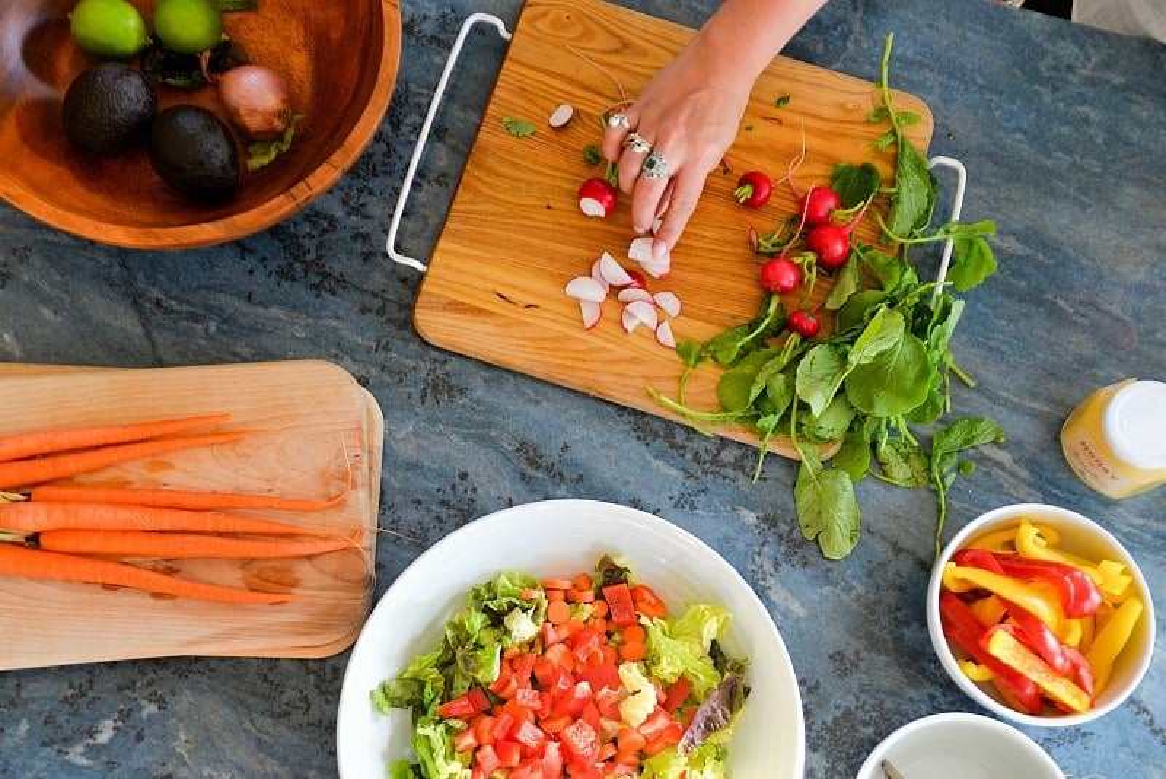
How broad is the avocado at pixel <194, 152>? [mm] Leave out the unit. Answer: 67
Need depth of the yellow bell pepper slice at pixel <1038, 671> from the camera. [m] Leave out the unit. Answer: 0.944
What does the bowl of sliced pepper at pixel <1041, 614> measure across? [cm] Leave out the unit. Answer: 14.6
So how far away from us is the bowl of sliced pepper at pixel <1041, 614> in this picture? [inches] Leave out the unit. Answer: 37.4
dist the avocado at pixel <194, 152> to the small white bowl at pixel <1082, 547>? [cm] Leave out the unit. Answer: 60.7
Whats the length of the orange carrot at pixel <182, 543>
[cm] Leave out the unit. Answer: 19.7
